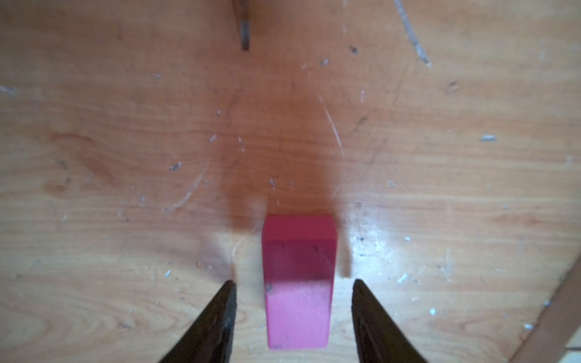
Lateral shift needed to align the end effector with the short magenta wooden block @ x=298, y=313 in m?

right 0.002

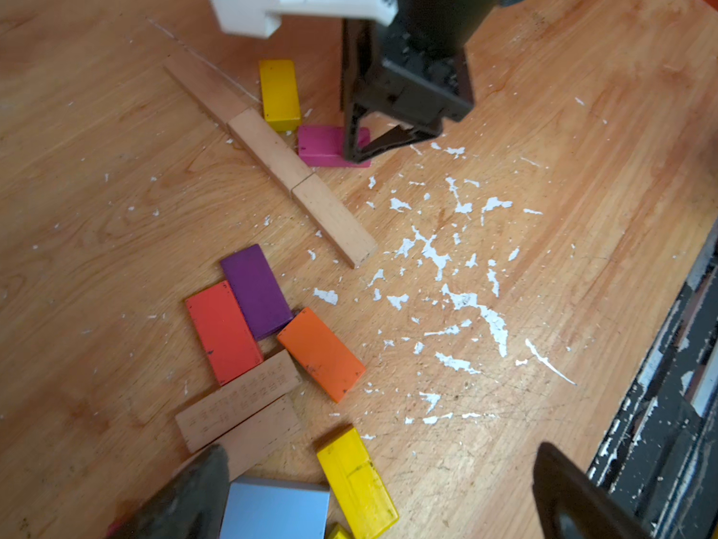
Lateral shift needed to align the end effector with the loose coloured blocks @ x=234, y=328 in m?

left 0.100

